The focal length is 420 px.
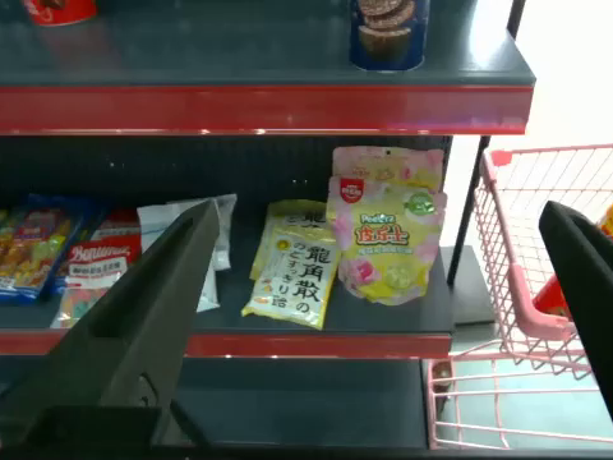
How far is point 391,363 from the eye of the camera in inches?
39.43

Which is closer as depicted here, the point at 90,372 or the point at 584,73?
the point at 90,372

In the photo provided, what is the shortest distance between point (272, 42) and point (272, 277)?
0.391m

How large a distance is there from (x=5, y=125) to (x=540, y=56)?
2671mm

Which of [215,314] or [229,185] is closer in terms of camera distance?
[215,314]

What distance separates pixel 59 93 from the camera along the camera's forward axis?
37.7 cm

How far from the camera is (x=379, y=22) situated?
1.042ft

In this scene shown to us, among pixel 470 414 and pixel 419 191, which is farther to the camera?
pixel 470 414

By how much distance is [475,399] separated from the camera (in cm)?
98.0

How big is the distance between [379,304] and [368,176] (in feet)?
0.689

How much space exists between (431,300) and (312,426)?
0.457 meters

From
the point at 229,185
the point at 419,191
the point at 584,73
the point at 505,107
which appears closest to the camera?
the point at 505,107

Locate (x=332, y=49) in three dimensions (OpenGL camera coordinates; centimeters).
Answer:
(2.5, 17.2, -39.6)

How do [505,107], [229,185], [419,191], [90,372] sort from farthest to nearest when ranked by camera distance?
[229,185]
[419,191]
[505,107]
[90,372]

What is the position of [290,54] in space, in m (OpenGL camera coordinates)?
(-0.015, 0.164, -0.391)

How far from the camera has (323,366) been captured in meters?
1.020

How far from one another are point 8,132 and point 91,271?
38.5 centimetres

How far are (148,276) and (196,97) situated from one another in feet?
0.994

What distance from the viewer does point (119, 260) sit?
2.387 ft

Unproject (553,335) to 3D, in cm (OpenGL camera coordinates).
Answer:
(25.0, -10.7, -40.1)

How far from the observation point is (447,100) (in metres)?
0.342

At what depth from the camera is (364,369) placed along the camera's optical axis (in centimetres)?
99.9

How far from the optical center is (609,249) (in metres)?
0.091
